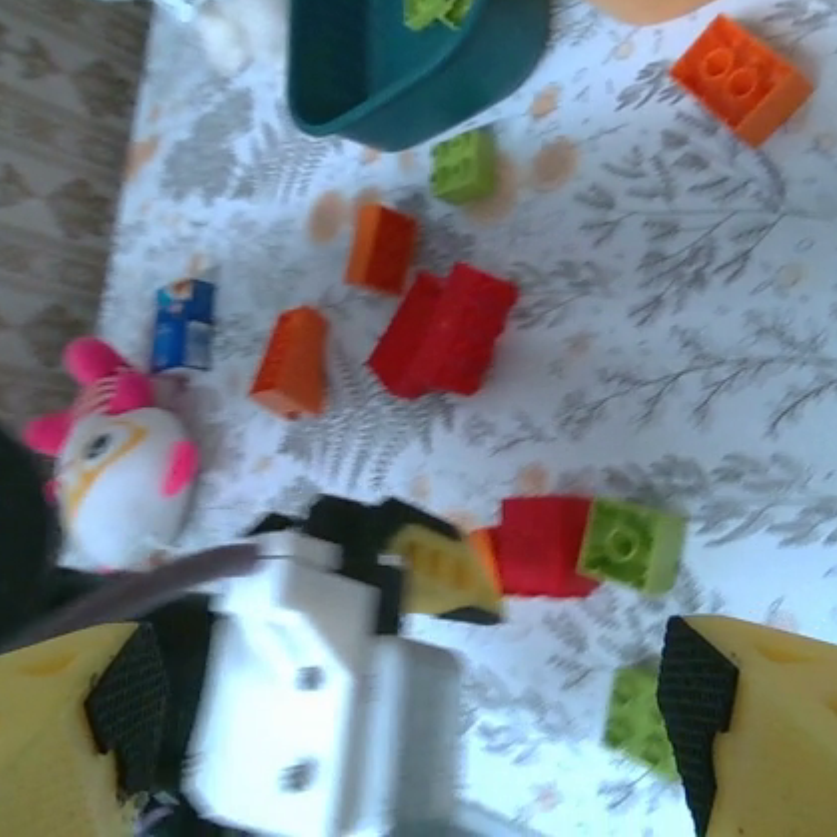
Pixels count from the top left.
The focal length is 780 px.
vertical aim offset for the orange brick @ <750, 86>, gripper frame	38mm up
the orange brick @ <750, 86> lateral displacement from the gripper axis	142mm to the right
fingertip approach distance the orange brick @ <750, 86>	262mm
